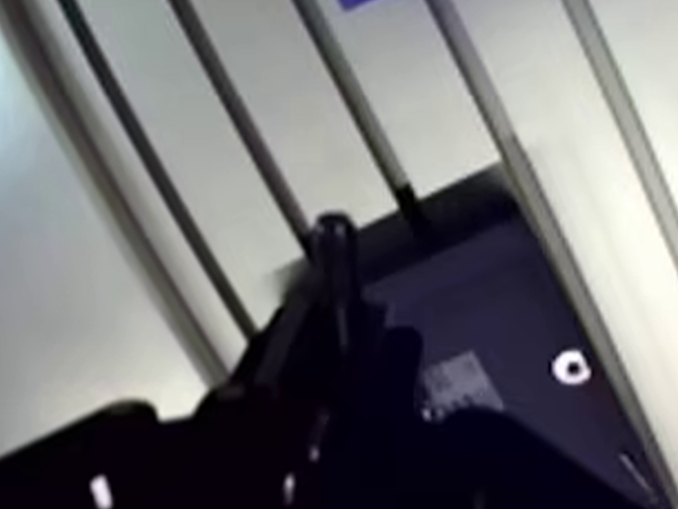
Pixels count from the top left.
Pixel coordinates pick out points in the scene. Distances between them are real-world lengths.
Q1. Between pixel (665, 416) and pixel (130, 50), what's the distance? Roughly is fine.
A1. Just about 30 centimetres.

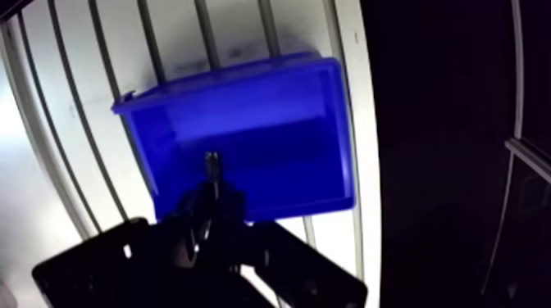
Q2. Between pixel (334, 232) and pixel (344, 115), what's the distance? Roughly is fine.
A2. Just about 16 centimetres.

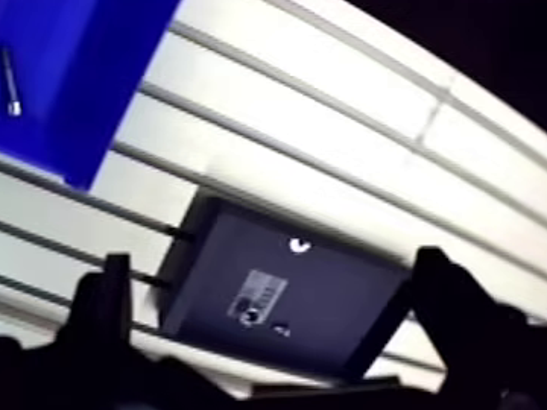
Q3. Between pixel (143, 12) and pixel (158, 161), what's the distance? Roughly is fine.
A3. Just about 13 centimetres.

